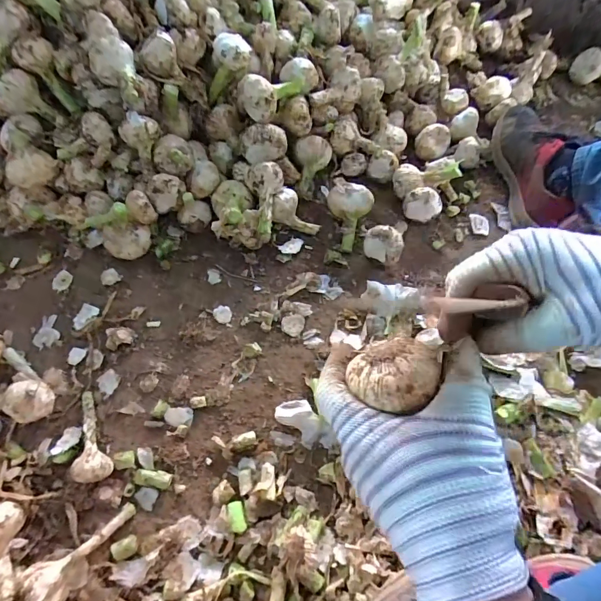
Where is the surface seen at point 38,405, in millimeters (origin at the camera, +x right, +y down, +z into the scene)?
(-305, 123, 453)

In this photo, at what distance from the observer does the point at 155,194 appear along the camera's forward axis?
0.538 meters

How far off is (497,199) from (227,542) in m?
0.653

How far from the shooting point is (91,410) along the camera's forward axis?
1.547 ft

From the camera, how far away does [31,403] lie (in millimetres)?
449

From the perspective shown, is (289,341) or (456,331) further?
(289,341)

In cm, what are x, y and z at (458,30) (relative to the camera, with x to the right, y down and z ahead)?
(32.0, -54.7, 78.7)

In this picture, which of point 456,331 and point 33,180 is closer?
point 456,331

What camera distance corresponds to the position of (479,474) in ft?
0.578

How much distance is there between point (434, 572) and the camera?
174mm

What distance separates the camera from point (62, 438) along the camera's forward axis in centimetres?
45.4

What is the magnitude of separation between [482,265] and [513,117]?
59.0 centimetres

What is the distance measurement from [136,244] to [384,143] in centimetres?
41.8

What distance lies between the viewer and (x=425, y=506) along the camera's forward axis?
180 mm

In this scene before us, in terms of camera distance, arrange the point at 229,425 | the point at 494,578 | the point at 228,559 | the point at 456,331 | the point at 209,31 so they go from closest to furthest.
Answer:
the point at 494,578 < the point at 456,331 < the point at 228,559 < the point at 229,425 < the point at 209,31

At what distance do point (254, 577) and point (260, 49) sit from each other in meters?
0.692

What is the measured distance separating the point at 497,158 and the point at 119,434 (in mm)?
731

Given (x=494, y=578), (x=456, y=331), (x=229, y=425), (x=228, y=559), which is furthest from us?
(x=229, y=425)

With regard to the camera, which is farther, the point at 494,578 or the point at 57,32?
the point at 57,32

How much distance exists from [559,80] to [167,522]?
1.063 meters

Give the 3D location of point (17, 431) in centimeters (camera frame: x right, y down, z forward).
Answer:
(-33.5, 15.6, 46.0)

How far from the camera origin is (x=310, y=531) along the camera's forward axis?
1.364 ft

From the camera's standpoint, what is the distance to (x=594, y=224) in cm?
58.1
